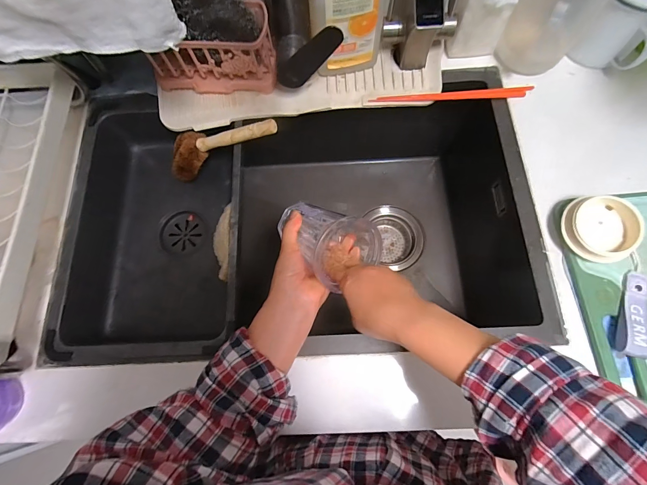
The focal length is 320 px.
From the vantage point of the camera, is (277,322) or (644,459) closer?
(644,459)

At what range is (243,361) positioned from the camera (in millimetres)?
302

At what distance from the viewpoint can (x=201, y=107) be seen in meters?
0.507

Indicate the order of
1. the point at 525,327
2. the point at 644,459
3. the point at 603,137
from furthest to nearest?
the point at 603,137 → the point at 525,327 → the point at 644,459

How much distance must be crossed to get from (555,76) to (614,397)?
496 millimetres

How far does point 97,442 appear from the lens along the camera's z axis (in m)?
0.276

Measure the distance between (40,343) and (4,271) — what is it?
0.120 m

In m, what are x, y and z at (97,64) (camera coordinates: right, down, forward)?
(-0.328, -0.258, 0.472)

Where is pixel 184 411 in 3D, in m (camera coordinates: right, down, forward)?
(-0.124, 0.151, 0.289)

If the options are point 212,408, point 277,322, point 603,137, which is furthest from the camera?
point 603,137

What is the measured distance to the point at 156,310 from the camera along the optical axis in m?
0.513

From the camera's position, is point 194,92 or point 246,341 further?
point 194,92

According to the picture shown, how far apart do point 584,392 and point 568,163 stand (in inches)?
15.09

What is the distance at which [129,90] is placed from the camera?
1.699 feet

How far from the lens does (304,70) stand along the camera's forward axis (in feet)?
1.458

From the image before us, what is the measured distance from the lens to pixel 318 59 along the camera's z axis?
16.95 inches

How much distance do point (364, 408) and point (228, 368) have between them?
188mm

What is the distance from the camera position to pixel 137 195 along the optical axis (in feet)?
1.810

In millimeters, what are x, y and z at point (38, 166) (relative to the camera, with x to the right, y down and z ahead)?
(-342, -91, 390)

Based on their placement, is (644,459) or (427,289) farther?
(427,289)

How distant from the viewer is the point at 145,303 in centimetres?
51.4

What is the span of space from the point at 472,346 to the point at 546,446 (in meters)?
0.073

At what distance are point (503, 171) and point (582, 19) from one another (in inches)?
8.42
